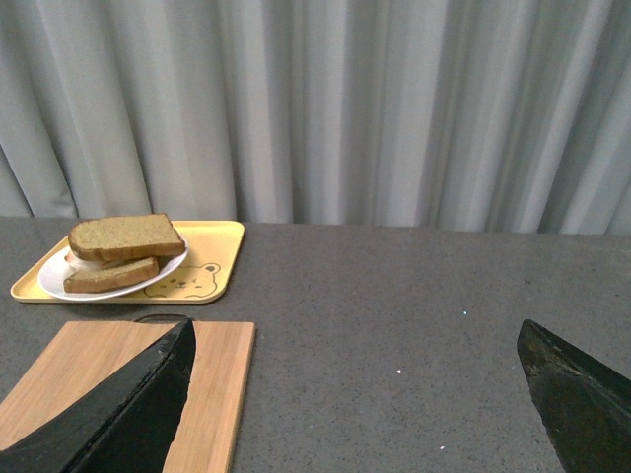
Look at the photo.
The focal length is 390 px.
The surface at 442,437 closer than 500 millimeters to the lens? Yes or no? Yes
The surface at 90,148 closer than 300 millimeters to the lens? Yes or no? No
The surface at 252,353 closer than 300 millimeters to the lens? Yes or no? No
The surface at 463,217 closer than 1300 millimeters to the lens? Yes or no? Yes
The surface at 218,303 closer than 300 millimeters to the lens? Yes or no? No
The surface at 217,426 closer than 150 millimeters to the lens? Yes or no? No
